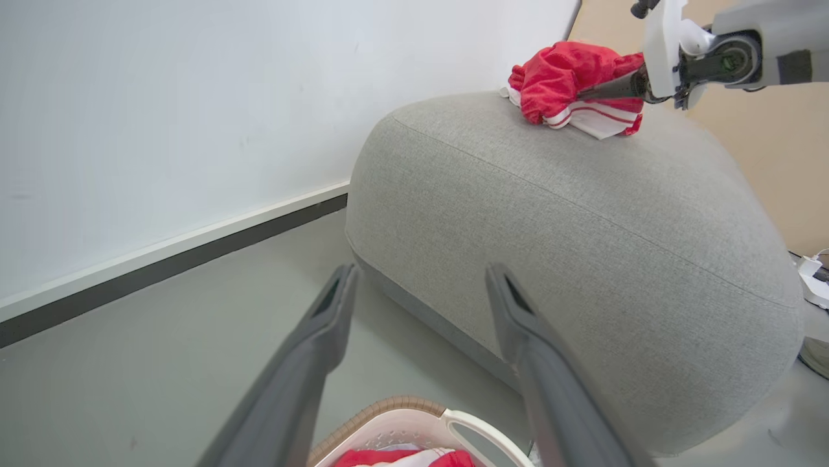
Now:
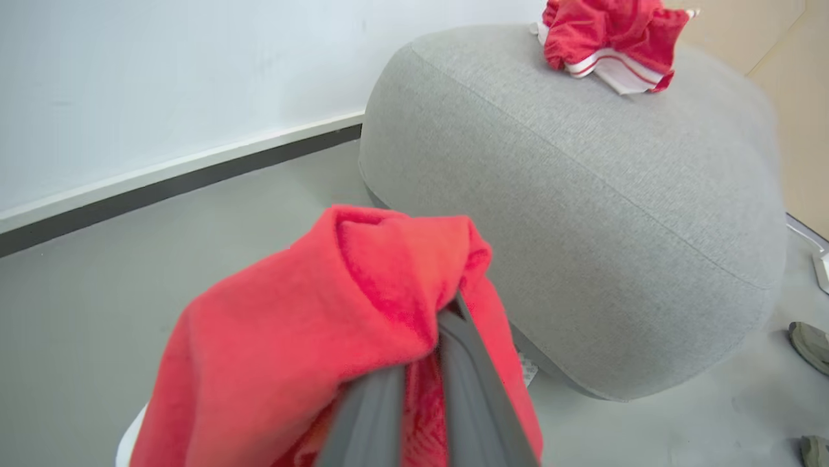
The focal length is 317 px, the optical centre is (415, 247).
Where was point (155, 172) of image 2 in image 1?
[125, 262]
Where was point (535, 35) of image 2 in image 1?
[506, 98]
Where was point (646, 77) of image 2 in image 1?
[622, 118]
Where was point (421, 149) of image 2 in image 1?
[415, 210]
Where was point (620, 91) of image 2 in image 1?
[599, 136]
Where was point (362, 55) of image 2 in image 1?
[339, 131]
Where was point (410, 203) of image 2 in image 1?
[407, 267]
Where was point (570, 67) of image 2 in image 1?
[548, 120]
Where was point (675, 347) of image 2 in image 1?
[722, 385]
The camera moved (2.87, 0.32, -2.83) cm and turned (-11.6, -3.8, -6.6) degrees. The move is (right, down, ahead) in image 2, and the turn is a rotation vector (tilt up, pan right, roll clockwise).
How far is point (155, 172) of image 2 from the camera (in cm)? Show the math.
Match in image 1: (125, 262)
Lens distortion: too large to triangulate
Estimated depth ≈ 50.0 cm
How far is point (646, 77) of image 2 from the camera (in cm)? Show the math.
Match in image 1: (622, 118)
Lens distortion: too large to triangulate
Estimated depth ≈ 35.7 cm
